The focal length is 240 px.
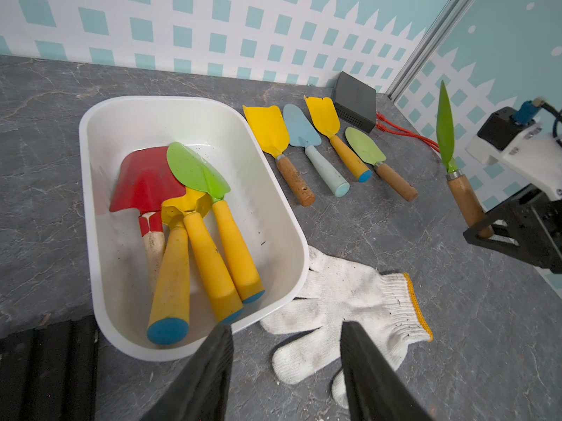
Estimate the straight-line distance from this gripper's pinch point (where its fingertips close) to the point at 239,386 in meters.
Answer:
0.146

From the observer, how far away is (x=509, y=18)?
0.487m

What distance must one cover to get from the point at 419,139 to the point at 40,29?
735 millimetres

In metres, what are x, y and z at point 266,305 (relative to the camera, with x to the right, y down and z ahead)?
(-0.013, 0.078, 0.210)

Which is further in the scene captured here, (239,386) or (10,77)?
(10,77)

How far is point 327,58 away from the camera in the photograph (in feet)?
1.786

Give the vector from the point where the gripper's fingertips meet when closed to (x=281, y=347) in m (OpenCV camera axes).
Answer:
(-0.001, 0.073, 0.130)

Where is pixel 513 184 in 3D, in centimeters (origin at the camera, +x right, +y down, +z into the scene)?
(52.3, -5.5, 52.3)

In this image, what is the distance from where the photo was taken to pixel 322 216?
0.337 m

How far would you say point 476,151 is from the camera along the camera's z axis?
263 mm

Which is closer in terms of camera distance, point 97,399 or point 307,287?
point 97,399

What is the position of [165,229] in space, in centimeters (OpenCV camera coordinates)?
(-11.3, 1.7, 23.3)

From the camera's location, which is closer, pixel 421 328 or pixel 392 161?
pixel 421 328

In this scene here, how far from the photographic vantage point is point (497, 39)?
1.666 feet

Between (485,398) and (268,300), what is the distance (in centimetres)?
28.6

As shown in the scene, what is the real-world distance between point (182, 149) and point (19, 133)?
0.544 feet

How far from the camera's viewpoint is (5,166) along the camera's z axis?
0.233 metres

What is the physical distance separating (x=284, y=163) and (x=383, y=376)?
11.63 inches

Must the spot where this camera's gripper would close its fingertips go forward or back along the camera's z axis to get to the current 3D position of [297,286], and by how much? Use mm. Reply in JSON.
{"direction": "forward", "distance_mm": 100}

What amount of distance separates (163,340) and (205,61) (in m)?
0.452

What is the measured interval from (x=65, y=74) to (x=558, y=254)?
58.9 cm

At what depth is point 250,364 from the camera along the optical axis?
0.707ft

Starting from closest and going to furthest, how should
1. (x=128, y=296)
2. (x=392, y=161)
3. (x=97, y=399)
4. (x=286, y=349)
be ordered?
(x=97, y=399) < (x=128, y=296) < (x=286, y=349) < (x=392, y=161)

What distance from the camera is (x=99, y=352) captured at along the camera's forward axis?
7.34 inches

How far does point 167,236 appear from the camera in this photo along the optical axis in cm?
23.2

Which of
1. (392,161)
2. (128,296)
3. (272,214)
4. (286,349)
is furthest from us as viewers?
(392,161)

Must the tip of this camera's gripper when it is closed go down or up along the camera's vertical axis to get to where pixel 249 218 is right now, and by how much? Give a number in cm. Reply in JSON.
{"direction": "up", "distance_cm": 3.9}
